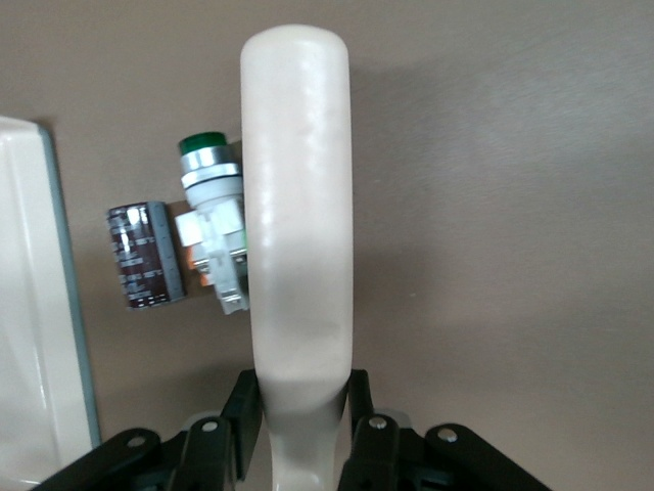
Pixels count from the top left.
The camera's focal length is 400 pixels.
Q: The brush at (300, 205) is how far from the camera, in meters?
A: 0.122 m.
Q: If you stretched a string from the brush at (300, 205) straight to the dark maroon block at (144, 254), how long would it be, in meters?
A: 0.107 m.
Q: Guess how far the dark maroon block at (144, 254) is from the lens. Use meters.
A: 0.190 m.
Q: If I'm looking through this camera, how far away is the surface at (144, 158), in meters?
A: 0.209 m.
